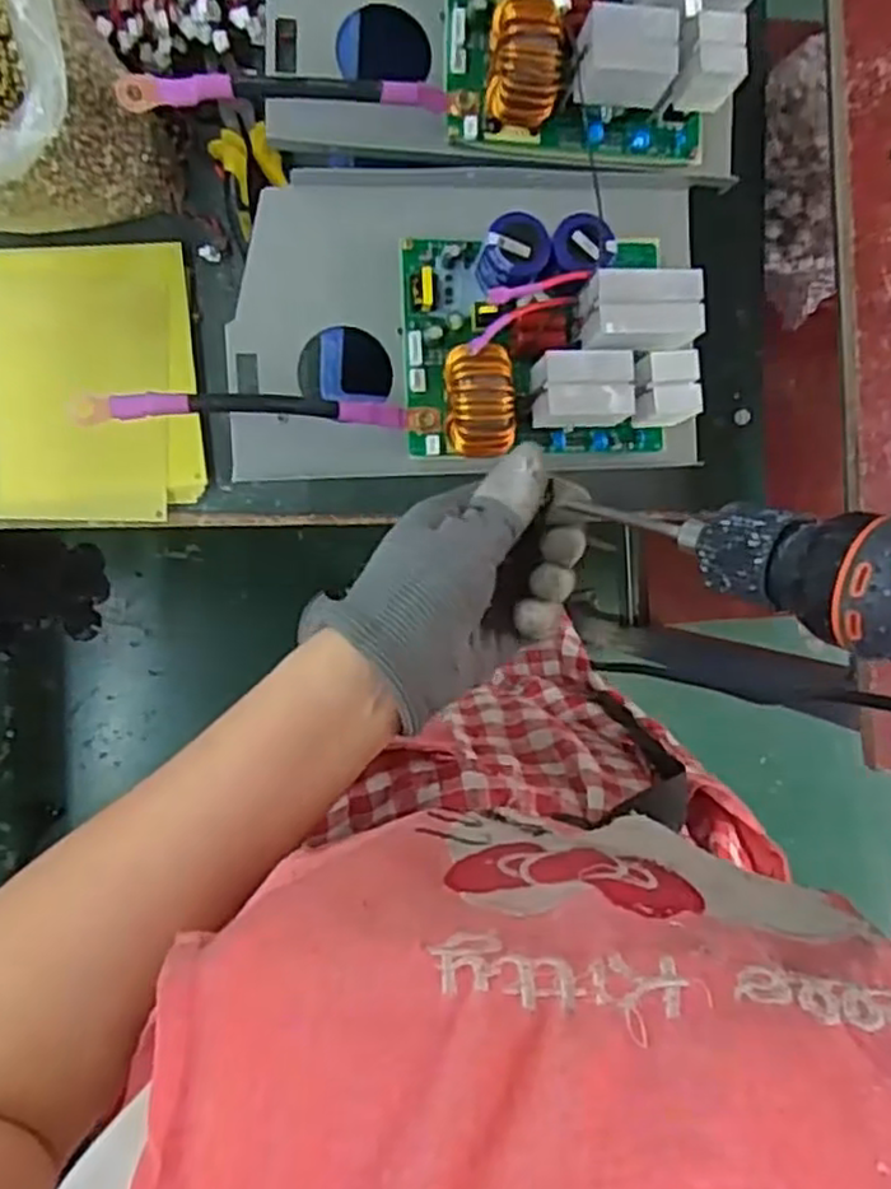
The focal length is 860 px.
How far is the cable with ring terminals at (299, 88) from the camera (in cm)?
46.8
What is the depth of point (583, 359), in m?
0.43
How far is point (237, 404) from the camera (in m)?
0.46
